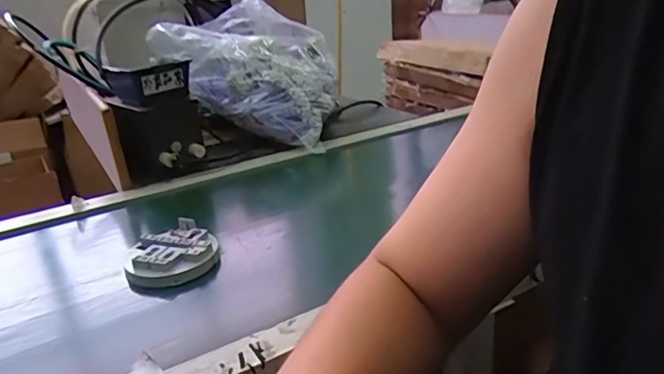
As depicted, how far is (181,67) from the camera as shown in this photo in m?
0.864

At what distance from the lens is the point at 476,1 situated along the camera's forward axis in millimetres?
1962

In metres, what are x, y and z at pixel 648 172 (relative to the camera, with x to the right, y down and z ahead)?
(0.126, -0.006, 0.210)

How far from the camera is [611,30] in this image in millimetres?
234

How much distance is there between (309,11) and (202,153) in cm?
180.4

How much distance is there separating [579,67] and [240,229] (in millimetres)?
811

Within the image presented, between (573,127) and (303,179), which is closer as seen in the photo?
(573,127)

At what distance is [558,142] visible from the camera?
0.254 m

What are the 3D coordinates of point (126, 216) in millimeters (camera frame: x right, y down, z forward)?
(-305, 44, 782)

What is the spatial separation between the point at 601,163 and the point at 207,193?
704 millimetres

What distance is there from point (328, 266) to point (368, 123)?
1.418ft

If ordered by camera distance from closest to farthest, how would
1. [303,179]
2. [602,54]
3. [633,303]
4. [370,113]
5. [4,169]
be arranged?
[633,303], [602,54], [303,179], [370,113], [4,169]

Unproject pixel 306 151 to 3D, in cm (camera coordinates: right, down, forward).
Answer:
(-4.5, -6.3, 92.3)

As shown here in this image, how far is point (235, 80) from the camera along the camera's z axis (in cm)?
95.7

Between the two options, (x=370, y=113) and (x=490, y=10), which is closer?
(x=370, y=113)

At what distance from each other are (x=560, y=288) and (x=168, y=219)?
684mm

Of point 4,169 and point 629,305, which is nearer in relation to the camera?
point 629,305

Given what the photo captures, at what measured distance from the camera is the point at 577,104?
0.244 metres

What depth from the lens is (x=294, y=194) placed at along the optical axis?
3.285ft

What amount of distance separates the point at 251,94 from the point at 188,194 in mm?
230

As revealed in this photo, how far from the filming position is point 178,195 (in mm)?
813

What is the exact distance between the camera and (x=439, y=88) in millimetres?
1346

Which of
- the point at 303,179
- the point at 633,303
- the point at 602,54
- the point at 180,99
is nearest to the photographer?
the point at 633,303
